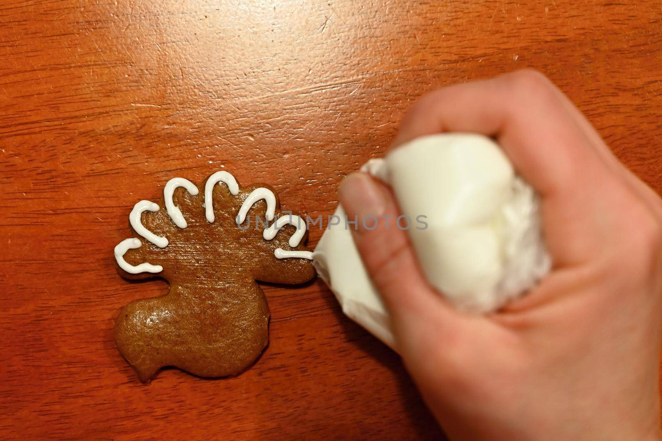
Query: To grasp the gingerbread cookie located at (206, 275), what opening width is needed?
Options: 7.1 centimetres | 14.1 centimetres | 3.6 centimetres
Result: 7.1 centimetres
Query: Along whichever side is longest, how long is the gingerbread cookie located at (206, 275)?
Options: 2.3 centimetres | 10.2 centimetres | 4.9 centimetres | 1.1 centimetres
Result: 10.2 centimetres
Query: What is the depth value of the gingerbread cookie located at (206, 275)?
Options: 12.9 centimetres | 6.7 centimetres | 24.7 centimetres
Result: 24.7 centimetres
